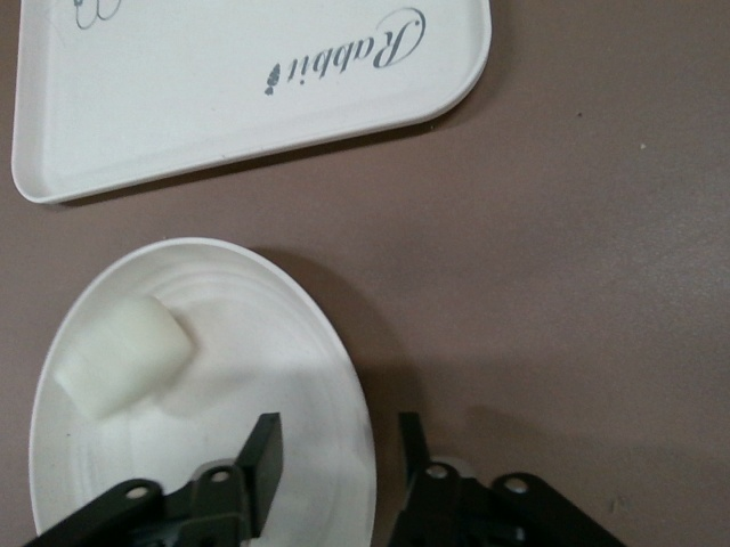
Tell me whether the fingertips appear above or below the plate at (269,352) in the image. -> Below.
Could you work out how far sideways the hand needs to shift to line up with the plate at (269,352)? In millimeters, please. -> 34 millimeters to the left.
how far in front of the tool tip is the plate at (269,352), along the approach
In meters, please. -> Approximately 0.041 meters.
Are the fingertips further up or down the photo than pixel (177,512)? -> Up.
